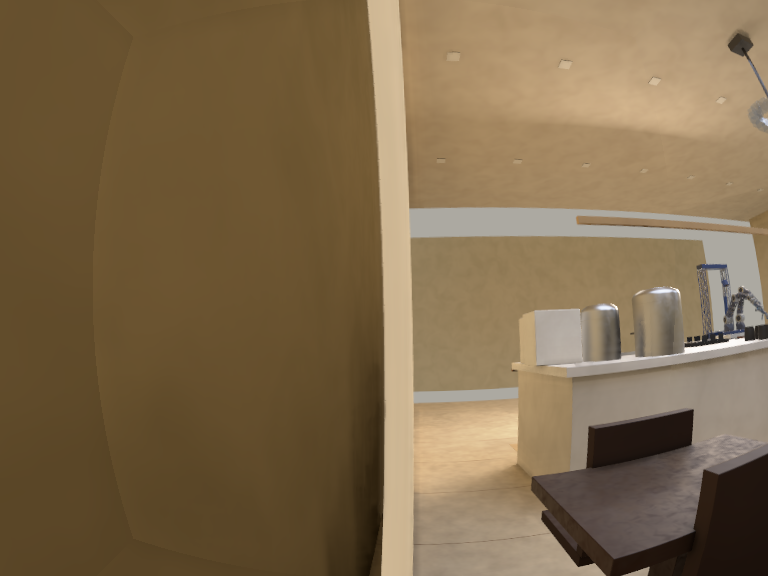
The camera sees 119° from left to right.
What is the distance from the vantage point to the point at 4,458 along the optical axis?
102 millimetres

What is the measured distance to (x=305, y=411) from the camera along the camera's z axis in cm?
65.9

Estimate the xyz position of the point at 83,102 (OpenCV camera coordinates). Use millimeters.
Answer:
(-193, -119, 162)

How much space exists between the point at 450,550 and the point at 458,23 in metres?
4.17

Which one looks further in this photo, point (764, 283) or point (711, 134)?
point (764, 283)

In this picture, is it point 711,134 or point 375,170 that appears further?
point 711,134

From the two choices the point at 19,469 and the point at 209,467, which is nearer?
the point at 19,469

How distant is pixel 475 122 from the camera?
465.2cm

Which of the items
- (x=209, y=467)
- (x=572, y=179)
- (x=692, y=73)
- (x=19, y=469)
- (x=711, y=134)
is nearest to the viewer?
(x=19, y=469)

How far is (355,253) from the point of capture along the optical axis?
135.2 centimetres

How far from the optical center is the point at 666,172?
212.04 inches

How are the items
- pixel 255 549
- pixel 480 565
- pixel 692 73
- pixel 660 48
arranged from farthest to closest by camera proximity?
pixel 692 73, pixel 660 48, pixel 480 565, pixel 255 549

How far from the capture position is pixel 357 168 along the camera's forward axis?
4.719ft

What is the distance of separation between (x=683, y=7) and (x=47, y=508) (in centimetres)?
465.9

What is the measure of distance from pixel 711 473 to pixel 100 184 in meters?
0.80

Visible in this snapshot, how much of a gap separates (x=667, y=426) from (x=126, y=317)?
3.858 feet

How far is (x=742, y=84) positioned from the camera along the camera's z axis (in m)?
2.67

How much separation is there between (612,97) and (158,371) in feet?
17.41

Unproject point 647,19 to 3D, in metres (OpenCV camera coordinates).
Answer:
(2.644, -2.694, 2.349)

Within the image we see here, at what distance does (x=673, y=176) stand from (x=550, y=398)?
627.0 centimetres

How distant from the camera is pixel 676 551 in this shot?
1.155 ft

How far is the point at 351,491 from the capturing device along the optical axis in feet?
3.53

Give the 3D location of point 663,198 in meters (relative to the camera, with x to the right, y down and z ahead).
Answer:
(6.277, -2.010, 6.516)
